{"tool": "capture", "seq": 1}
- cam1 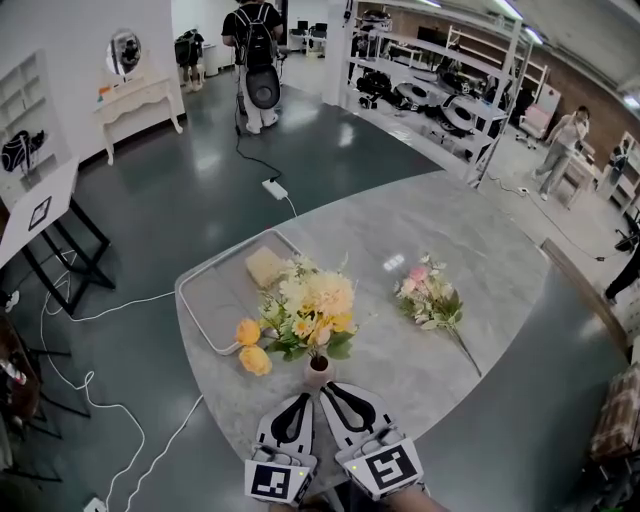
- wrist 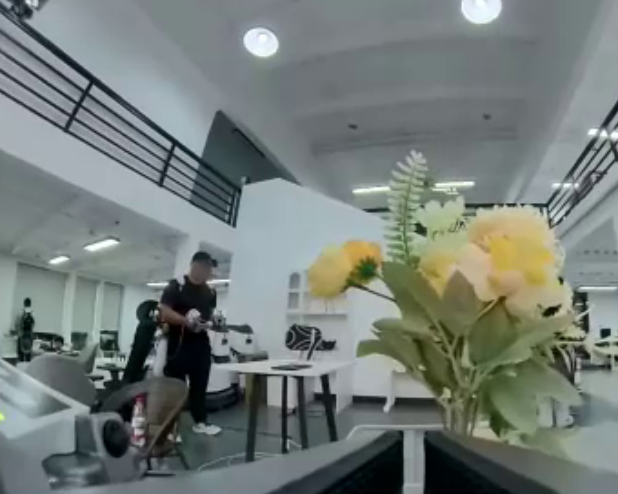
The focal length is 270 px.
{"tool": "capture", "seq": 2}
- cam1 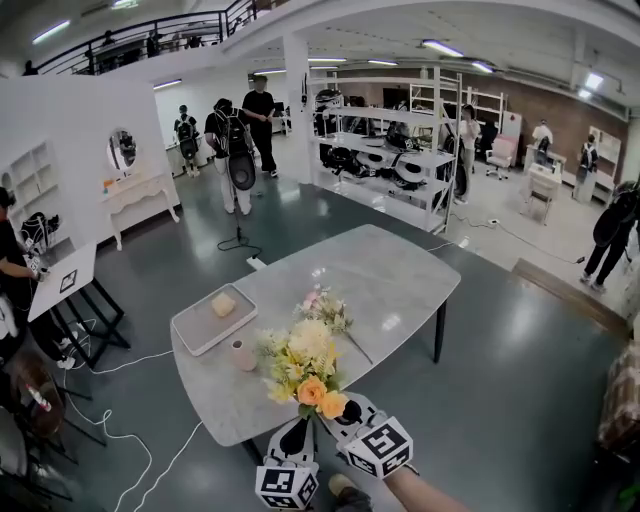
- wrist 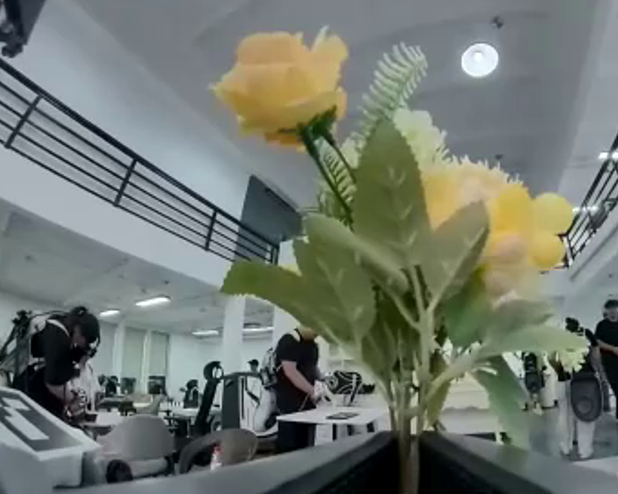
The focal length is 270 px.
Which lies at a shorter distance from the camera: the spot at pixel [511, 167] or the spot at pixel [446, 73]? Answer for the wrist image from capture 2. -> the spot at pixel [446, 73]
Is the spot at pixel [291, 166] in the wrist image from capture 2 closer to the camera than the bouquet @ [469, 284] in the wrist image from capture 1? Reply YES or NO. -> NO
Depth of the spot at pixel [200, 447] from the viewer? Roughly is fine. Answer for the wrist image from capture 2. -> 155cm
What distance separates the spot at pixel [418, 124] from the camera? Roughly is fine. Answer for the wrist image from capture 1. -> 600cm
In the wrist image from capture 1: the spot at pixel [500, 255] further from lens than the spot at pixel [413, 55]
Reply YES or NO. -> NO
